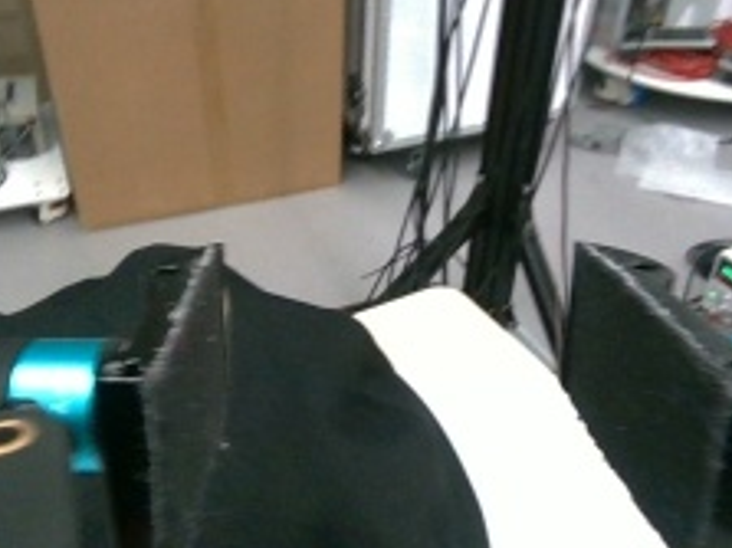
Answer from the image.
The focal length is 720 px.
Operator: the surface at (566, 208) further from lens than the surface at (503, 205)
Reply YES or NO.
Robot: YES.
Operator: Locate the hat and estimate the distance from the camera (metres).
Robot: Not found.
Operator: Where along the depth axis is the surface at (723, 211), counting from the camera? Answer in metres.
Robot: 2.08
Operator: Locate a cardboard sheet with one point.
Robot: (178, 31)
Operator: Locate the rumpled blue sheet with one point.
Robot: No rumpled blue sheet in this image.
